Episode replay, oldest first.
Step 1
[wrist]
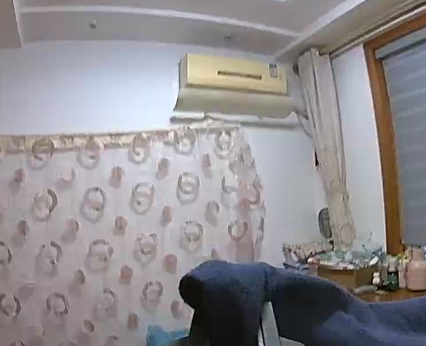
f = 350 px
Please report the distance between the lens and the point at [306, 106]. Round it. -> Around 8 ft.
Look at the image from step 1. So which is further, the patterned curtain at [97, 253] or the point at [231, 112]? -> That's the point at [231, 112].
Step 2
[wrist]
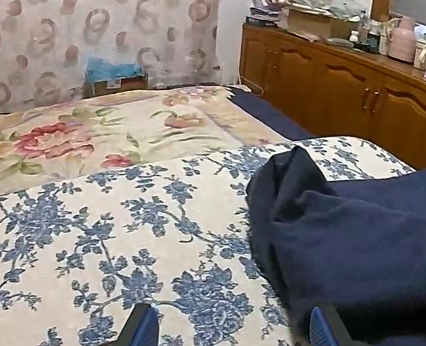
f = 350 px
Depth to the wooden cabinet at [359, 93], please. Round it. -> It's about 5 ft away.
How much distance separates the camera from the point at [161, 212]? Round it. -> Around 1 ft.
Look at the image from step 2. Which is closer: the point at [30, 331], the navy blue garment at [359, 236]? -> The point at [30, 331] is closer to the camera.
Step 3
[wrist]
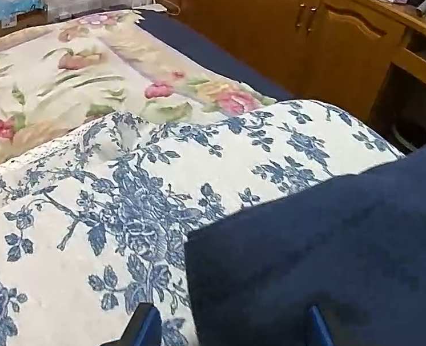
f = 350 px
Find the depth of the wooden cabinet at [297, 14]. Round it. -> Close to 4 ft.
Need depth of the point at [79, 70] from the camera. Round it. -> Depth: 3 ft.
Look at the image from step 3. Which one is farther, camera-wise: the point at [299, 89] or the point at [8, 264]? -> That would be the point at [299, 89].
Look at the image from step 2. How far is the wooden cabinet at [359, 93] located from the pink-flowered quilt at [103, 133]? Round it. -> Close to 4 ft.
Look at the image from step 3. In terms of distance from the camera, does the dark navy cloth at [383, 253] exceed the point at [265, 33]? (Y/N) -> N
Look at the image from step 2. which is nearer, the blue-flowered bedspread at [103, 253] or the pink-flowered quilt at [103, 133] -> The blue-flowered bedspread is in front.
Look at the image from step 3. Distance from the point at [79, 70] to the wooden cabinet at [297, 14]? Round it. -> About 3 ft apart.
